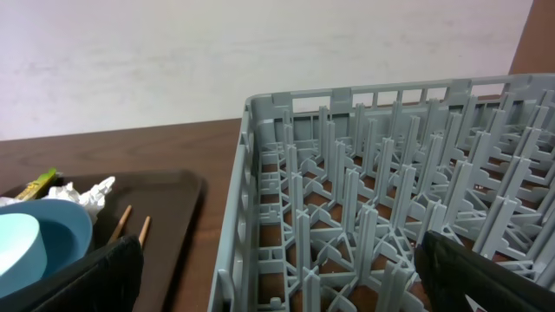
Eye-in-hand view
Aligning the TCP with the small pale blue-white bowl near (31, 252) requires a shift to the left.
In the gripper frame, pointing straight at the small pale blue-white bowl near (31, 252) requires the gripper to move down.
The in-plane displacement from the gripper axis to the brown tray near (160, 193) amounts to 16.3 cm left and 14.4 cm down.
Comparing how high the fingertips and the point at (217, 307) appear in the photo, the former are higher.
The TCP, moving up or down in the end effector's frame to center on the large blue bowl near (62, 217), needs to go 12.6 cm down.
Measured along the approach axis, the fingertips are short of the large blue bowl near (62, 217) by 18.7 cm.
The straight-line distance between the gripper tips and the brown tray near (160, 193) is 34.3 cm.
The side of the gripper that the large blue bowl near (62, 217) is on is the left.
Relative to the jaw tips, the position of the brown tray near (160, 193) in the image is higher.
